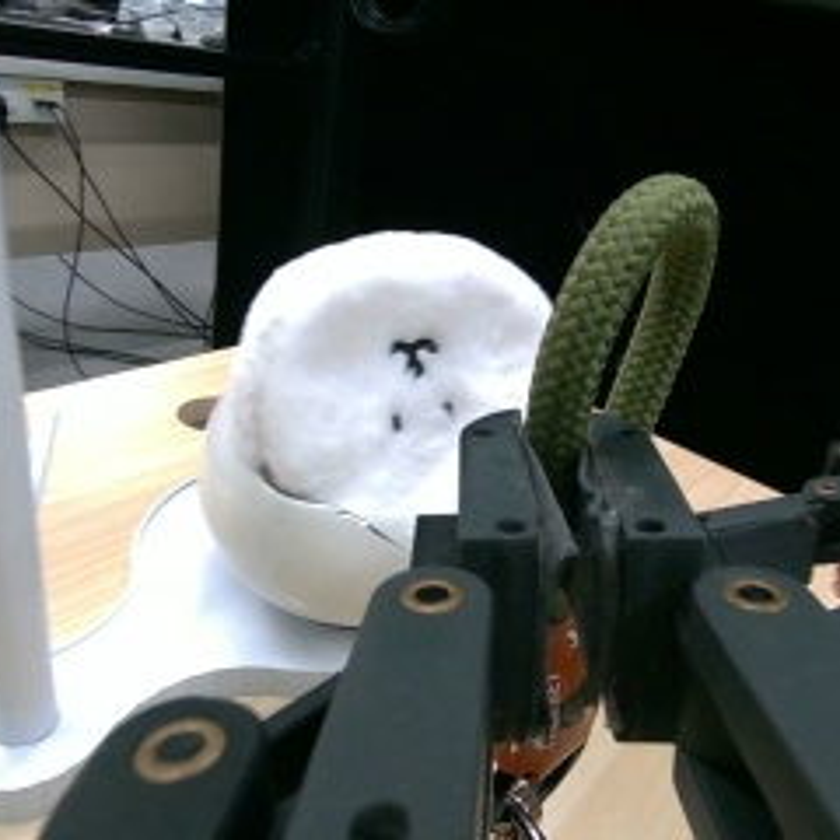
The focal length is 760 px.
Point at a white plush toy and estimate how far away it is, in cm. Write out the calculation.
Position in the image: (393, 323)
Endpoints: (238, 571), (467, 240)
Apparent span = sqrt((467 - 238)^2 + (571 - 240)^2) = 402 px
Physical span: about 16.1 cm
Depth = focal length * physical span / apparent span = 760 * 16.1 / 402 = 30.4 cm
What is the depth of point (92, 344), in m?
1.848
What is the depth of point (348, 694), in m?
0.058
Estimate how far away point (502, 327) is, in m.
0.327
